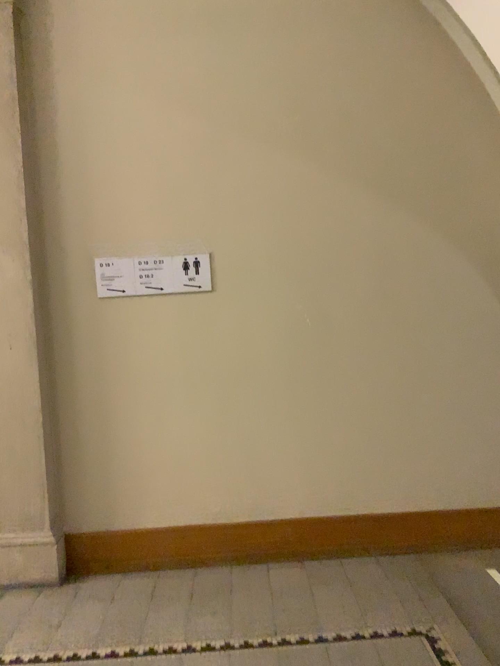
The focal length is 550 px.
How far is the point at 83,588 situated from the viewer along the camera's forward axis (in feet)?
9.48

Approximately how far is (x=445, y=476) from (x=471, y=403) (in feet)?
1.43

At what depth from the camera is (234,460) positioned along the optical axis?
122 inches

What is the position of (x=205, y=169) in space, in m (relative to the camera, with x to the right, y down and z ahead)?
(-0.24, -0.86, 3.03)

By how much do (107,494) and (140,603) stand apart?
0.64 m

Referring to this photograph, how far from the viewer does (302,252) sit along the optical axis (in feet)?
10.0

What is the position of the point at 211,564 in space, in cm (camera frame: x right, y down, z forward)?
(-21, 134, 309)

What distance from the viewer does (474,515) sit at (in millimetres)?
3078

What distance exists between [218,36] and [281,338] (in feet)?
5.52

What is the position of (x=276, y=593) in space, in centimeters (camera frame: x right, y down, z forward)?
(13, 132, 273)

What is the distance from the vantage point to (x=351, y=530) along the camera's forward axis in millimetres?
3076

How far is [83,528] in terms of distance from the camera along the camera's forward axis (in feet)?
10.2

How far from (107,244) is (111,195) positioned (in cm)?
27

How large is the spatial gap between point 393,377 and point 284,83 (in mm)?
1728

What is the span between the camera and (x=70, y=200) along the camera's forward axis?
3029 mm

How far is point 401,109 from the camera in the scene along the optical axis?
3.03 meters

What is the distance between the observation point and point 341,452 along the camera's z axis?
3.11 meters

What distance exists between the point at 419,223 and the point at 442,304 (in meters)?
0.47
